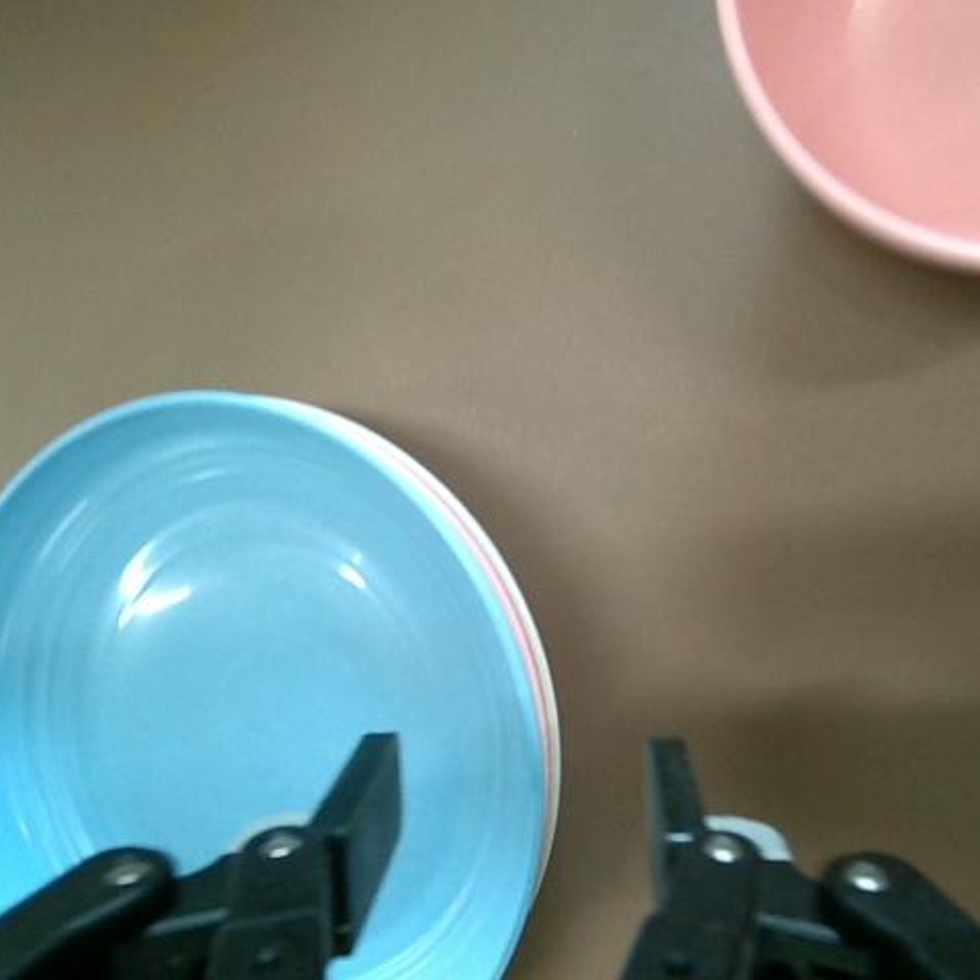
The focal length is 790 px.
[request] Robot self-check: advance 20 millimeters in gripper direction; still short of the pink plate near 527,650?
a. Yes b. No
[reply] a.
